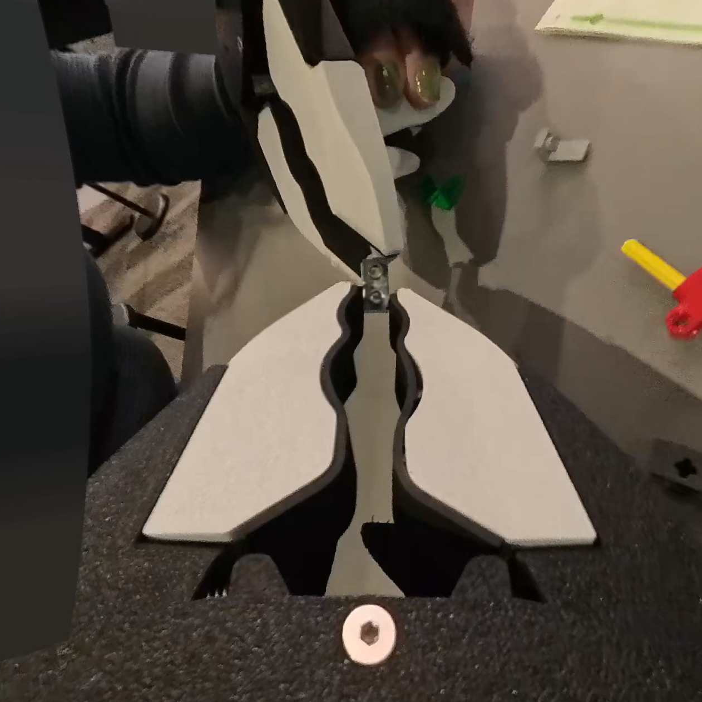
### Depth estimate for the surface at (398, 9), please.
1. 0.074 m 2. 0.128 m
2. 0.128 m

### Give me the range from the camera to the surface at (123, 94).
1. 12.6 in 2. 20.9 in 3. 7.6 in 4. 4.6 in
1. 12.6 in

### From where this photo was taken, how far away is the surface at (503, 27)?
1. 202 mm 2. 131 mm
1. 202 mm

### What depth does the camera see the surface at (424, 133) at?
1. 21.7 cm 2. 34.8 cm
1. 21.7 cm

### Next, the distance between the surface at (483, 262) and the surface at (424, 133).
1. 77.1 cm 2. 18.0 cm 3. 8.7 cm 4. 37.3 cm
3. 8.7 cm

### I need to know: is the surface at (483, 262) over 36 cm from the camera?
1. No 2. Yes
1. No

